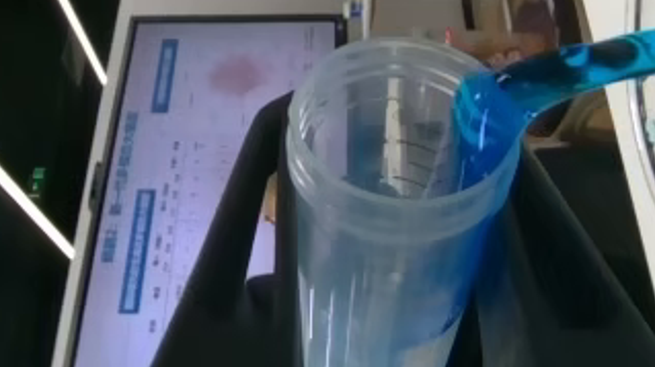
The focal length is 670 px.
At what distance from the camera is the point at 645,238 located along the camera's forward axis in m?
0.330

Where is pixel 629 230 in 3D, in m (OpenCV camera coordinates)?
(0.339, 0.052, 0.750)

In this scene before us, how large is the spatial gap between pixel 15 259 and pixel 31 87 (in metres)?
1.322

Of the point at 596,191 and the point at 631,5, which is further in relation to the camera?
the point at 596,191

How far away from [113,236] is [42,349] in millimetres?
2750

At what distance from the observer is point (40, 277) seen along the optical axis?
16.878ft

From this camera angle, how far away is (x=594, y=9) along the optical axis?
1.250ft

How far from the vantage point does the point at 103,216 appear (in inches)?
117.89

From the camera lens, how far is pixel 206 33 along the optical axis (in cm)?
341.8

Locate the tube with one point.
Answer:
(382,253)

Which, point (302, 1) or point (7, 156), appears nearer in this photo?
point (302, 1)

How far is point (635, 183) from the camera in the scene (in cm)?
34.0

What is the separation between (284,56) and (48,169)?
2.823 m

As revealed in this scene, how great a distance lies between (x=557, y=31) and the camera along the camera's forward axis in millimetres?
1152

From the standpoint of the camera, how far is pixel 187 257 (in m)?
2.930

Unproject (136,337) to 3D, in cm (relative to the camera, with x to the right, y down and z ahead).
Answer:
(-80.0, 64.2, 279.8)

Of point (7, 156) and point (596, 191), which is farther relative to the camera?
point (7, 156)

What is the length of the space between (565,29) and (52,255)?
4.954m
